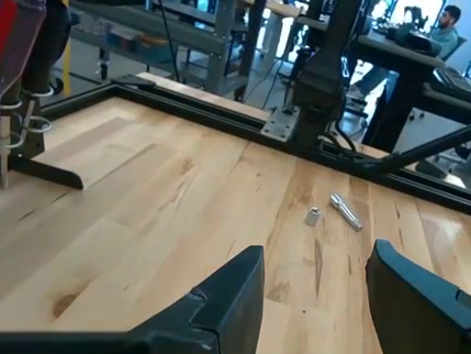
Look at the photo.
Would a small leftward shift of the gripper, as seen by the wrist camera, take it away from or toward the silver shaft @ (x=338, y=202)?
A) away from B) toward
A) away from
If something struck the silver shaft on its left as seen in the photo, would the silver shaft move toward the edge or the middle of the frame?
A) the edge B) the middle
A) the edge
